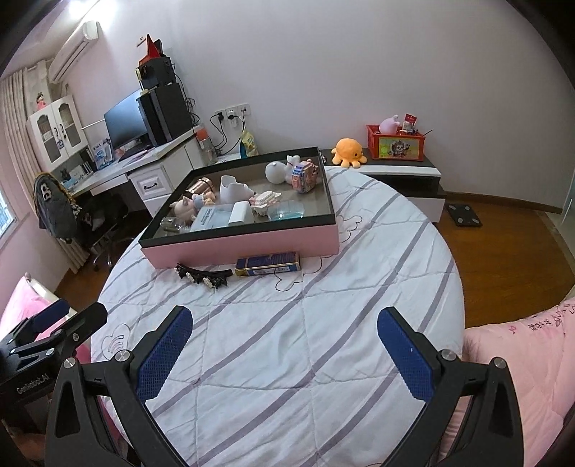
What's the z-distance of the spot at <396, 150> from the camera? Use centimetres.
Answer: 105.5
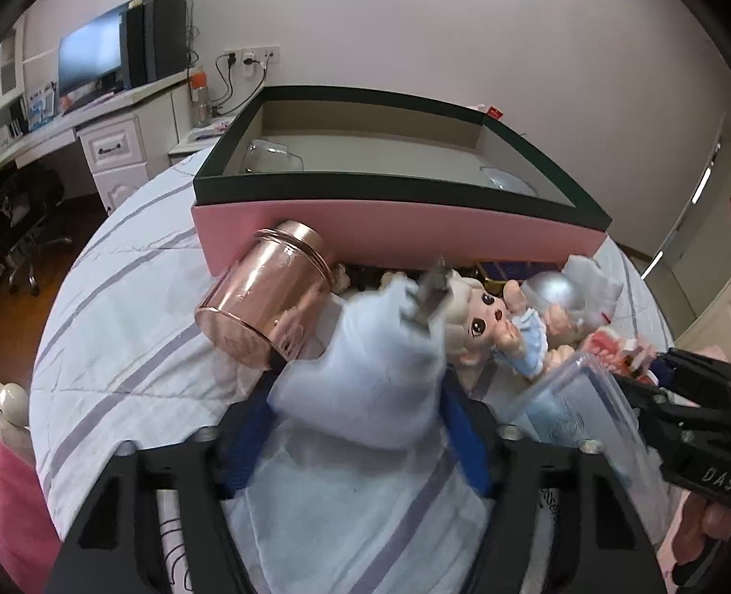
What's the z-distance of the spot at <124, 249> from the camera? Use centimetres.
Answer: 14.5
